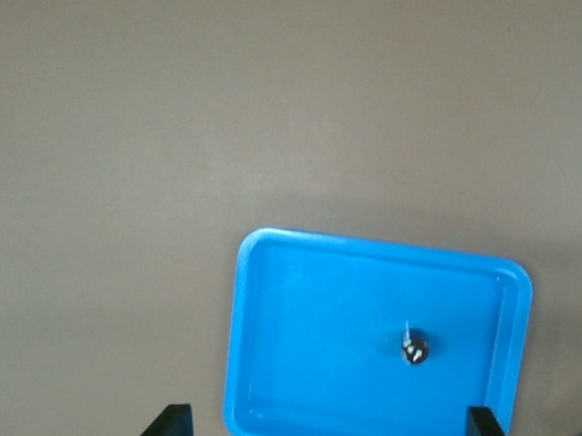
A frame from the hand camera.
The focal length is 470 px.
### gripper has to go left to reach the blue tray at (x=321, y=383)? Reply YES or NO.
YES.

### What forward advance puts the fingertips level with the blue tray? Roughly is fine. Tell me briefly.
40 centimetres forward.

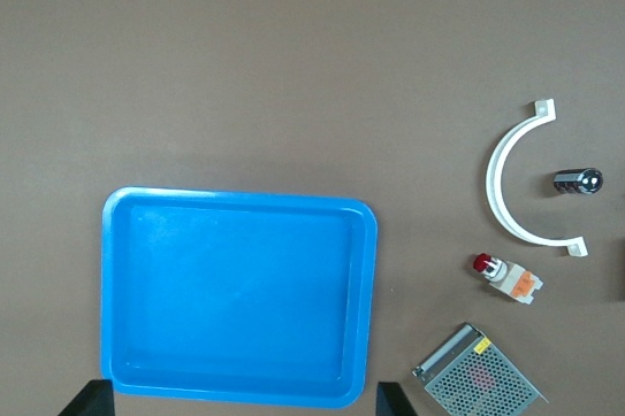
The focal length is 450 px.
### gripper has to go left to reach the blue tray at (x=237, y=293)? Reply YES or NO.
YES.

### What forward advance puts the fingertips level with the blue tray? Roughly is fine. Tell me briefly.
41 centimetres forward.

